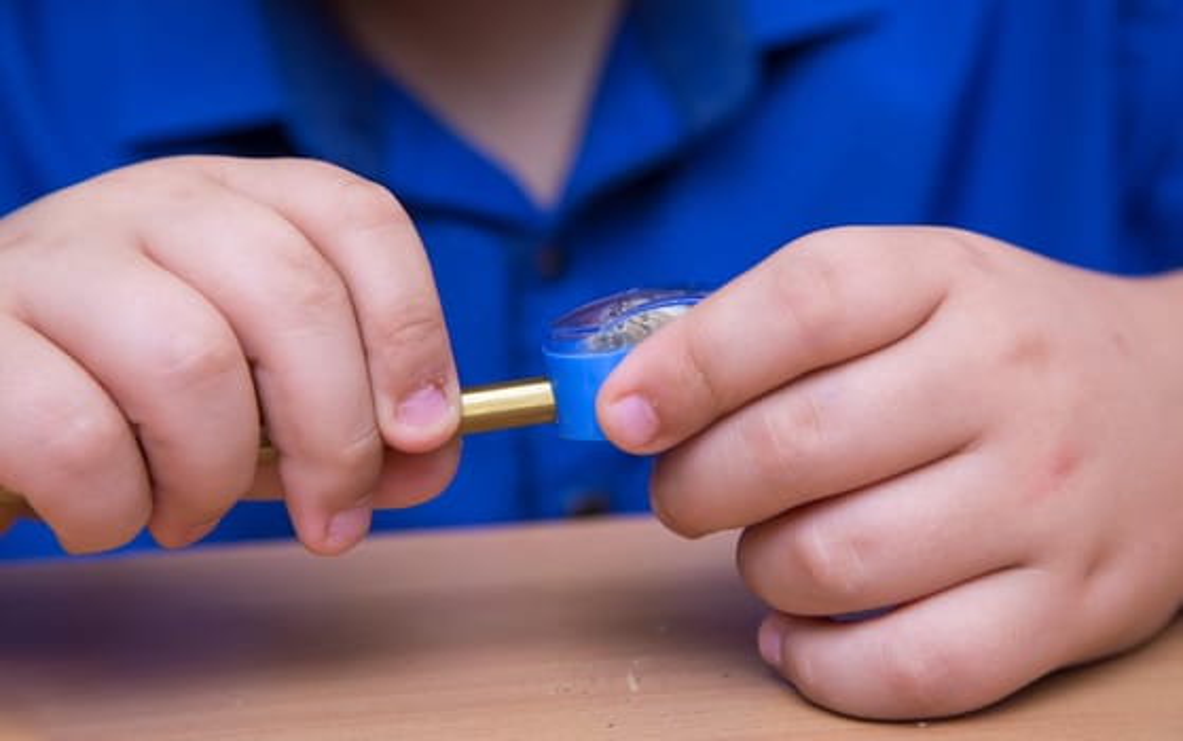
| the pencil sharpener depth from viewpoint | 11.7 in |
